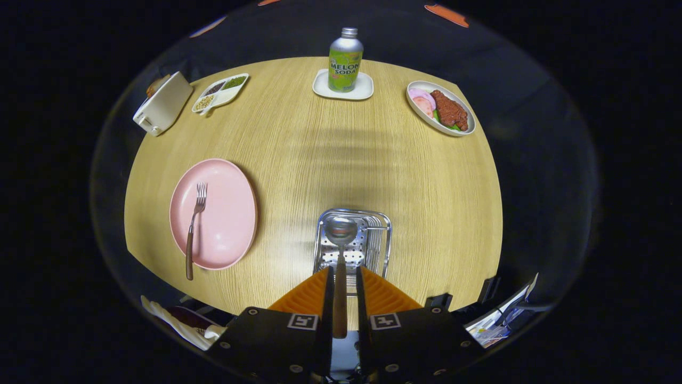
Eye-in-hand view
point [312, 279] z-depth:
12 centimetres
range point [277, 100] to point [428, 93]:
38 centimetres
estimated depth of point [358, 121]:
32 centimetres
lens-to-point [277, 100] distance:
32 centimetres
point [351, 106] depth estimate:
33 centimetres
